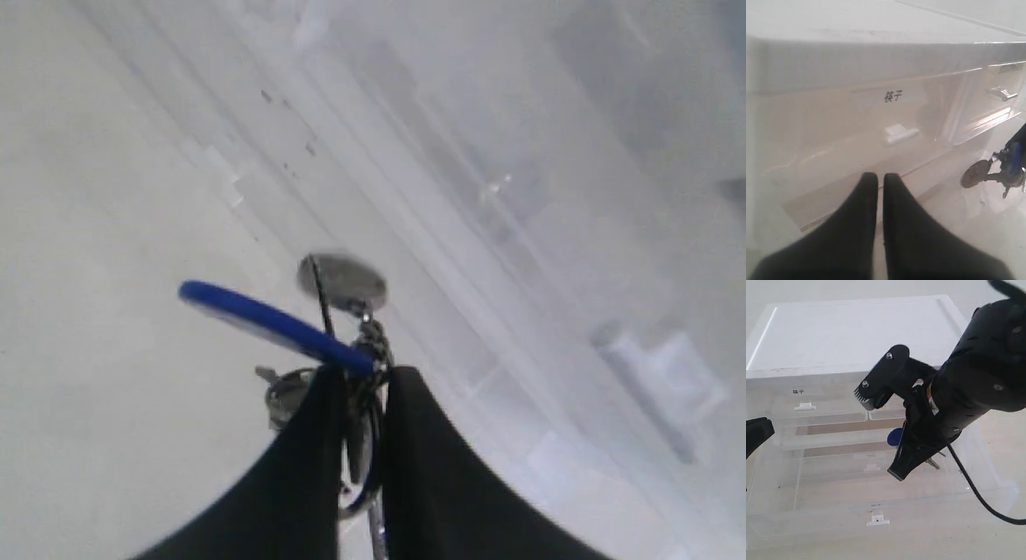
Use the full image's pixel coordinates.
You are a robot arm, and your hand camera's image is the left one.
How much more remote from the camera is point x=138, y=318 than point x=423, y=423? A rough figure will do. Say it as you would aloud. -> fourteen centimetres
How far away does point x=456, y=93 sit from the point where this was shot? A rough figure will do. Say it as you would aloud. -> twenty-eight centimetres
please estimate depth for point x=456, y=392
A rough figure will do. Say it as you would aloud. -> twenty-seven centimetres
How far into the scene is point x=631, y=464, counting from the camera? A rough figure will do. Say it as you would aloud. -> twenty-nine centimetres
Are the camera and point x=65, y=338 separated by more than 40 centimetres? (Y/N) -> N
